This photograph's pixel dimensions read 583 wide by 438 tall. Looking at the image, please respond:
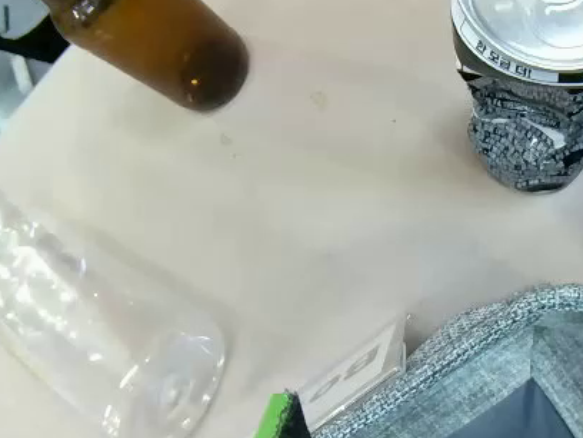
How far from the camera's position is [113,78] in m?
0.343

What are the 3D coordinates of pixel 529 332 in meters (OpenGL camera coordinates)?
(0.099, -0.047, -0.197)

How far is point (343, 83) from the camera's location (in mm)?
273

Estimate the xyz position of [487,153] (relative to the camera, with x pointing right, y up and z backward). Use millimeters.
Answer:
(83, 29, -210)

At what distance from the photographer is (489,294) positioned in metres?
0.227

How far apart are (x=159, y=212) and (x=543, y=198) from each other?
0.214 m

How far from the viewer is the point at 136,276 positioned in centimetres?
30.6

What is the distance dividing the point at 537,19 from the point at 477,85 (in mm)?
34

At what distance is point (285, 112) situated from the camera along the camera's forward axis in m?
0.284

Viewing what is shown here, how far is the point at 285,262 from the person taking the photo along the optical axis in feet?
0.883

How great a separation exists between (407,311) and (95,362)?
0.202 metres

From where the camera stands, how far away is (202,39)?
9.90 inches

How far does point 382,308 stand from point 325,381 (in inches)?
1.78

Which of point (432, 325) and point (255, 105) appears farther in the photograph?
point (255, 105)

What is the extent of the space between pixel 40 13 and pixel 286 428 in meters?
1.073

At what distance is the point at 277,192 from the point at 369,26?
0.344 ft

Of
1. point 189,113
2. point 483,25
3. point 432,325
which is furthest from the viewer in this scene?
point 189,113

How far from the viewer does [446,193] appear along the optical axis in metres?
0.242

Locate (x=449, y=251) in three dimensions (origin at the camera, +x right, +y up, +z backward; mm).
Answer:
(75, -15, -237)

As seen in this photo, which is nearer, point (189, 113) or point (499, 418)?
point (499, 418)

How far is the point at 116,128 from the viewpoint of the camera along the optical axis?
0.333 meters

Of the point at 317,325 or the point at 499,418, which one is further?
the point at 317,325

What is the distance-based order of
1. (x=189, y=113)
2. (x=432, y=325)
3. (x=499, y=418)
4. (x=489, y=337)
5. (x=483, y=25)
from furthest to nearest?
1. (x=189, y=113)
2. (x=432, y=325)
3. (x=499, y=418)
4. (x=489, y=337)
5. (x=483, y=25)
